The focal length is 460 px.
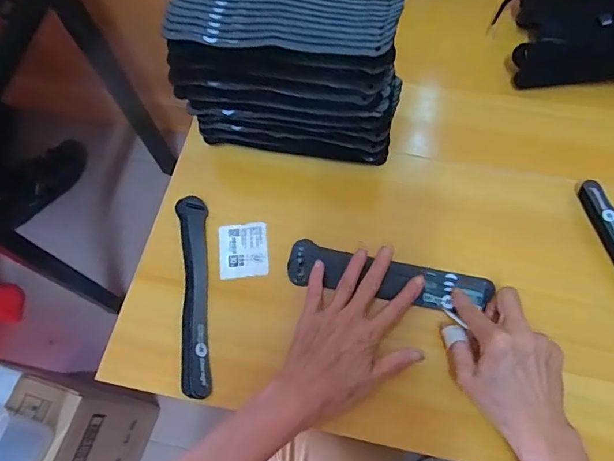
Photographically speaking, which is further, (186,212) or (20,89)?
(20,89)

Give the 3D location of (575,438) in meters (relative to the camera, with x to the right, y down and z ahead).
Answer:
(0.203, 0.157, 0.326)

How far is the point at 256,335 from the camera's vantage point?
1.513 feet

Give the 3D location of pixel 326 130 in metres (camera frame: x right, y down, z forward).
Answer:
(0.021, -0.100, 0.477)

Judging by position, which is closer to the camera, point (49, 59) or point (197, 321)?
point (197, 321)

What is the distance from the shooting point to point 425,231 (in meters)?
0.537

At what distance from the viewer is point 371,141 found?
0.468m

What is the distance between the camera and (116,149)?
1.191 meters

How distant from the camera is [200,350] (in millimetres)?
427

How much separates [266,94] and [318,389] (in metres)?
0.282

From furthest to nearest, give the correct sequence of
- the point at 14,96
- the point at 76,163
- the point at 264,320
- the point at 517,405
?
the point at 76,163 → the point at 14,96 → the point at 264,320 → the point at 517,405

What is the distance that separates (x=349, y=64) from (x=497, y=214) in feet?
0.796

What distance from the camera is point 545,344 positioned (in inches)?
13.96

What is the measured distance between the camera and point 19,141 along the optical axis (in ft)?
3.823

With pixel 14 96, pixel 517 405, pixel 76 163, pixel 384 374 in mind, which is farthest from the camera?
pixel 76 163

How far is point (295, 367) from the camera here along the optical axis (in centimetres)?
36.8

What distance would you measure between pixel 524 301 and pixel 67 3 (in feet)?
2.546

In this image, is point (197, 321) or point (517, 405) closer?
point (517, 405)

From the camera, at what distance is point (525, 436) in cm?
33.2

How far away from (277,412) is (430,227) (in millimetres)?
296

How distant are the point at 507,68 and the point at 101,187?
0.974 m

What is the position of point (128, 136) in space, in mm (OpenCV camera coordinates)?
(-446, -233, 1194)

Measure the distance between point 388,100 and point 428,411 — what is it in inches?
11.91
